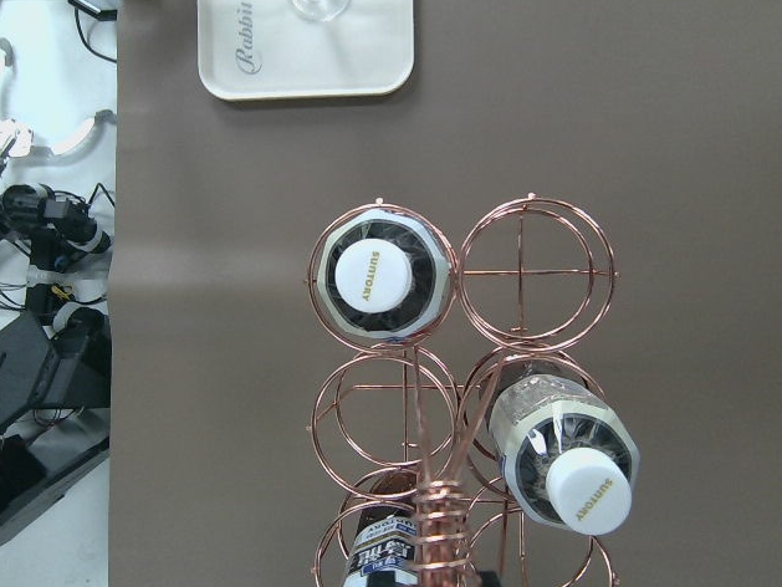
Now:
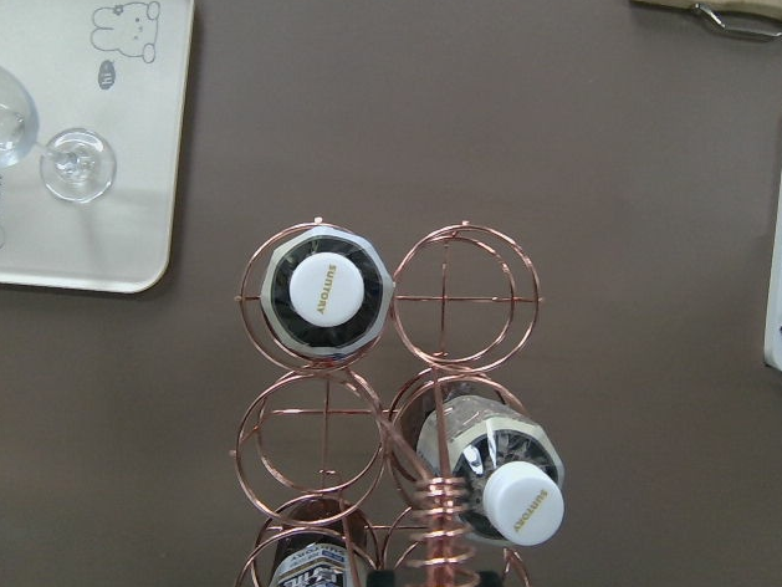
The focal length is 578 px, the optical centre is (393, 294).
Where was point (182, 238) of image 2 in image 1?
[421, 40]
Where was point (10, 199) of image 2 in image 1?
[261, 25]
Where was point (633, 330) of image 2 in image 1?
out of view
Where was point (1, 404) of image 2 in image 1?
[276, 211]
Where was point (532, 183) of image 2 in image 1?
out of view
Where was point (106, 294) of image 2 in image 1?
[357, 101]
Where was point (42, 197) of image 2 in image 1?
[290, 19]
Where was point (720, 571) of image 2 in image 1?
out of view
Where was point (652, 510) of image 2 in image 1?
out of view
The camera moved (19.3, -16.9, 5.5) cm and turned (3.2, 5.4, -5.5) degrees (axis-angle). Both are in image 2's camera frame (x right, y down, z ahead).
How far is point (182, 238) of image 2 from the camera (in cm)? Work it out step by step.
Same point in image 1: (421, 40)
Lens distortion: small
Corrected for the turn = (421, 40) rotated by (-3.2, -5.4, 5.5) degrees = (389, 79)
Parallax in x = 389 − 182 = 207 px
Pixels from centre = 389 − 393 = -4 px
Depth = (focal length × move right − pixels from centre × move ahead) / parallax = (578 × 19.3 − (-4) × 5.5) / 207 = (11155.4 − (-22)) / 207 = 11177.4 / 207 = 54.0 cm
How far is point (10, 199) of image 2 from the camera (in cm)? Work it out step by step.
Same point in image 1: (261, 25)
Lens distortion: small
Corrected for the turn = (261, 25) rotated by (-3.2, -5.4, 5.5) degrees = (232, 44)
Parallax in x = 232 − 10 = 222 px
Pixels from centre = 232 − 393 = -161 px
Depth = (focal length × move right − pixels from centre × move ahead) / parallax = (578 × 19.3 − (-161) × 5.5) / 222 = (11155.4 − (-885.5)) / 222 = 12040.9 / 222 = 54.2 cm
